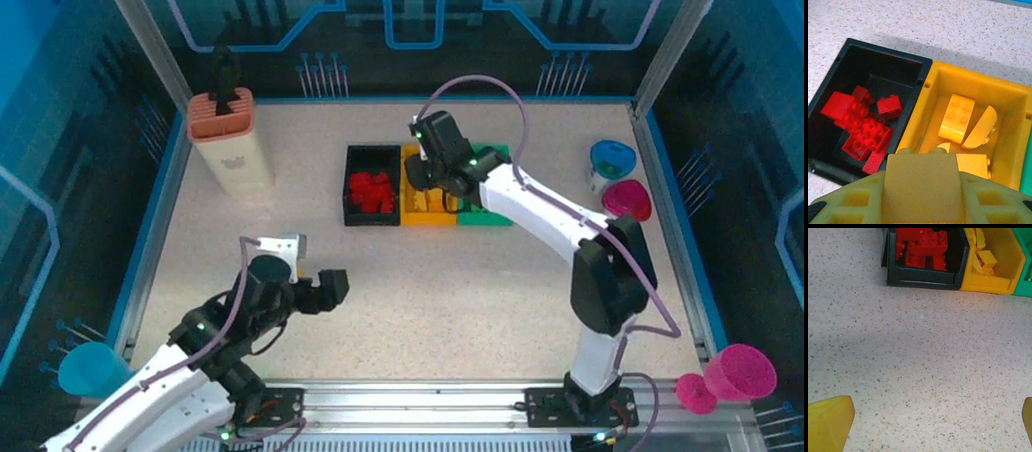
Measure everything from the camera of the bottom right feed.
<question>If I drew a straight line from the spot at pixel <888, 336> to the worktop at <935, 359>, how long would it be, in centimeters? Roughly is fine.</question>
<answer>Close to 7 cm.</answer>
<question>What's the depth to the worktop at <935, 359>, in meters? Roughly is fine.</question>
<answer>Estimated at 0.27 m.</answer>
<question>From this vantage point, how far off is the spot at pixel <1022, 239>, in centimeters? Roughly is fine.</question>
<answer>The camera is 40 cm from the spot at pixel <1022, 239>.</answer>
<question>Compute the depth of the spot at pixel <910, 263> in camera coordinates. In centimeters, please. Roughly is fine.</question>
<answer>Approximately 29 cm.</answer>
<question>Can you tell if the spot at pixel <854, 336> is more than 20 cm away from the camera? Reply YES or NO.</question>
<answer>YES</answer>
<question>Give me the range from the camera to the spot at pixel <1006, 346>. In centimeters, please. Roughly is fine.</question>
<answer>32 cm.</answer>
